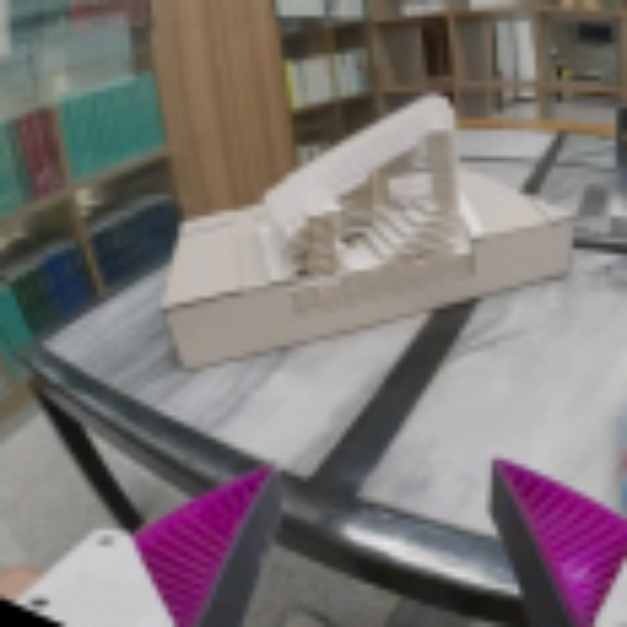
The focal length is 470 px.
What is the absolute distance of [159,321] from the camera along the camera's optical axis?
685 mm

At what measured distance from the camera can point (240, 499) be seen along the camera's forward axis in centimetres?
13.1

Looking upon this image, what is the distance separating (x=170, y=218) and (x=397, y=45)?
2346 millimetres

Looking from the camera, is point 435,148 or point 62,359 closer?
point 435,148

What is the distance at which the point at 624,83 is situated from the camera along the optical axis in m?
2.32

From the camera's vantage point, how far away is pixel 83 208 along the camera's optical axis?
1531 mm

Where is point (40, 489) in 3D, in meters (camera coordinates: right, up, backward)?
(-0.713, -0.453, -0.995)

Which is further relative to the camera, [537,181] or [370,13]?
[370,13]

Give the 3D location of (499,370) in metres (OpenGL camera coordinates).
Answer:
(0.193, -0.061, -0.465)

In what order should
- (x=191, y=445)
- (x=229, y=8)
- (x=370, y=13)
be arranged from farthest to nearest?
(x=370, y=13), (x=229, y=8), (x=191, y=445)

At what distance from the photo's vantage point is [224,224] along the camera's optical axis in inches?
29.51

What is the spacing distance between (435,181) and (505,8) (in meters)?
2.60

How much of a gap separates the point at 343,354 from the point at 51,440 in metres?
1.05

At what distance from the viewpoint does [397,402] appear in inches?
17.86

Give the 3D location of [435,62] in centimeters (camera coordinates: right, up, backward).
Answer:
(95.2, 206.0, -339.6)

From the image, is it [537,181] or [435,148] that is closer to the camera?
[435,148]

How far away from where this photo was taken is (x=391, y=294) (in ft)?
1.87

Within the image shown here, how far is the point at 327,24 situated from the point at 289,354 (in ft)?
8.25

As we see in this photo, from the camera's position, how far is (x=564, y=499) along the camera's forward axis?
0.364 feet

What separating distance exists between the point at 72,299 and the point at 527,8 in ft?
9.22

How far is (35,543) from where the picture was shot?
83.8cm

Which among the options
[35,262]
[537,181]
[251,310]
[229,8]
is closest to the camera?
[251,310]

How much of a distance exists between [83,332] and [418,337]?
1.680ft
